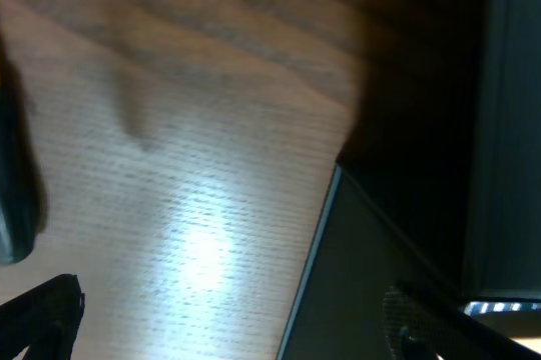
What's the planar correction from the current tool axis to the screwdriver @ [2, 181]? Use cm.
Answer:
left: 9cm, then up: 2cm
Estimate how much forward motion is left before the fingertips come level with the screwdriver @ [2, 181]. Use cm.
Answer:
around 4cm
